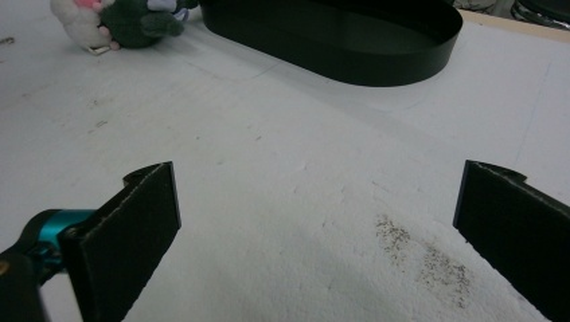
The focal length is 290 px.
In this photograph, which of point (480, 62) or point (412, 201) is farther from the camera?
point (480, 62)

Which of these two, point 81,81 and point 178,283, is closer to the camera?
point 178,283

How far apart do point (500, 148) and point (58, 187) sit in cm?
29.0

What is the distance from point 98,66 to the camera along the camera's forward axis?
0.292 metres

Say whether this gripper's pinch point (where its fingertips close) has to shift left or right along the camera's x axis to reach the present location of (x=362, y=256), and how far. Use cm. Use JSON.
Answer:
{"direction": "right", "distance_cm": 3.0}

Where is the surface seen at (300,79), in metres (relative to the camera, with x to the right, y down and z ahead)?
(0.014, -0.072, 0.259)

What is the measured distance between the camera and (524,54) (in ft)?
0.897

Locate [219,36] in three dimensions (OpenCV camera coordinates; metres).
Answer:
(-0.072, -0.138, 0.324)

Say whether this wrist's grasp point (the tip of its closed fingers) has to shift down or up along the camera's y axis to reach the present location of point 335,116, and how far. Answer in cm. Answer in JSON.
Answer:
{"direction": "up", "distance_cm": 4.1}

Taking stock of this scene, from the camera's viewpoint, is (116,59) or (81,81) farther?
(116,59)

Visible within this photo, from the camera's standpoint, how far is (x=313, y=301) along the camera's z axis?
0.437 feet

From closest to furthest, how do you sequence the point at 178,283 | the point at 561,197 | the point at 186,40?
the point at 178,283, the point at 561,197, the point at 186,40

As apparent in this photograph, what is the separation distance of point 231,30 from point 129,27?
10.0 cm

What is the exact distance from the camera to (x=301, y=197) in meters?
0.173

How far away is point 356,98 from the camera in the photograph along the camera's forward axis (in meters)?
0.236

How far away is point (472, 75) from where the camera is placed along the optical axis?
25.2 centimetres

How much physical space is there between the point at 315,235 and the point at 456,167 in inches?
4.05

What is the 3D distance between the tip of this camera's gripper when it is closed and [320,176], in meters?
0.072

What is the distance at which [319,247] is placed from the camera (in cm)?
15.1

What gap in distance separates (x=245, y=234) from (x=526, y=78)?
10.51 inches

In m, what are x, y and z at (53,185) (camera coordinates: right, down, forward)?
(-0.150, 0.016, 0.188)

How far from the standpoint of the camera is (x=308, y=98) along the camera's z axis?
0.239 meters

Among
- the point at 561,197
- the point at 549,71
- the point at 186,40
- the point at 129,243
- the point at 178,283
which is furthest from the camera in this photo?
the point at 186,40

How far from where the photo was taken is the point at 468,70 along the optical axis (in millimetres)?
259

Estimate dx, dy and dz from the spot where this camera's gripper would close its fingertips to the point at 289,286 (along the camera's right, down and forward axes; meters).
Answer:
(-0.006, 0.053, 0.026)

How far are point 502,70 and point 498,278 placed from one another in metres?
0.203

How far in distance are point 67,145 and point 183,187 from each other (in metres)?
0.104
